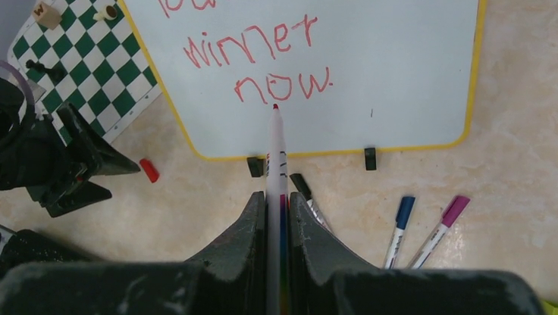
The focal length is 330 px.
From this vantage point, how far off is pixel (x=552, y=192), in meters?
That's 0.357m.
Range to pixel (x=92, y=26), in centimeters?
The camera is 58.9cm from pixel (x=92, y=26).
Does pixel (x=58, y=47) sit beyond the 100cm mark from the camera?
no
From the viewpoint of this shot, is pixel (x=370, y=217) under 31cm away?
no
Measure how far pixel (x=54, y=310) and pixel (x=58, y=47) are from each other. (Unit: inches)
~28.4in
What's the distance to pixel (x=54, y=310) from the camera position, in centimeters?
The depth is 3.3cm.
